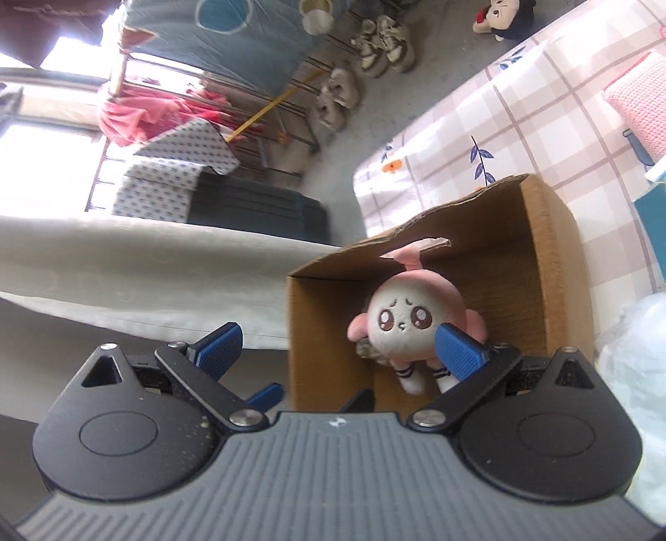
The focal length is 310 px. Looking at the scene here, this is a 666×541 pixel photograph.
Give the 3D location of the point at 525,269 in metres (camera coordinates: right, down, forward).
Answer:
(0.165, 0.011, 0.239)

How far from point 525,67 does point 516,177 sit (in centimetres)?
19.2

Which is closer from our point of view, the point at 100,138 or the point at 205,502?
the point at 205,502

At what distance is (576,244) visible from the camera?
17.3 cm

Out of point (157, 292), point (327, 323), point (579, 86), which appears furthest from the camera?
point (157, 292)

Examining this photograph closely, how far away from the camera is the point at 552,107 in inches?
8.37

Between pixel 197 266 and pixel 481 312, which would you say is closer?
pixel 481 312

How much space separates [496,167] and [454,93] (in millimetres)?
113

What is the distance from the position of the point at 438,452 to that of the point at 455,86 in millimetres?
990

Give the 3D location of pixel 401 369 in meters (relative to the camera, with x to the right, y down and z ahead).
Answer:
(0.062, 0.108, 0.282)

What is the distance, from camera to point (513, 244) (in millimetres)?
250

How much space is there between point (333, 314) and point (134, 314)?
18.22 inches

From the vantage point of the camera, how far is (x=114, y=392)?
55 millimetres

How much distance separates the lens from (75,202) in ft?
3.902

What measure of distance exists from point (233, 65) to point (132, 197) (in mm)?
768

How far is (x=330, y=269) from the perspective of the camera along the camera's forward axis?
0.331m

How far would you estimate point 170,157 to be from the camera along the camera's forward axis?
0.910 metres

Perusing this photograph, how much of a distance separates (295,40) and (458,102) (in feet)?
3.626

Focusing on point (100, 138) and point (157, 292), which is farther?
point (100, 138)

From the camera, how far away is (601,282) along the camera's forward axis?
0.178 metres

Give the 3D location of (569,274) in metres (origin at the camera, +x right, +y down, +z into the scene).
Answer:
(0.125, 0.010, 0.135)

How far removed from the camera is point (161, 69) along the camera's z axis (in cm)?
114.6

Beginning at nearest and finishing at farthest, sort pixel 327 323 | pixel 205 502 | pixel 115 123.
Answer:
1. pixel 205 502
2. pixel 327 323
3. pixel 115 123
